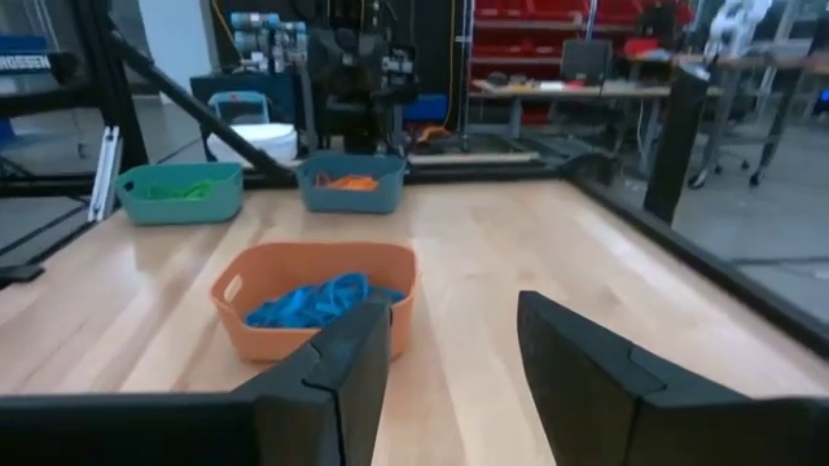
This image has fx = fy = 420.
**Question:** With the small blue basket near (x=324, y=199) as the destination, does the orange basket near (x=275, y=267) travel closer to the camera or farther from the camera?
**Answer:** farther

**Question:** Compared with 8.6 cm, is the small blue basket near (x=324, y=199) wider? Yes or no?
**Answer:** yes

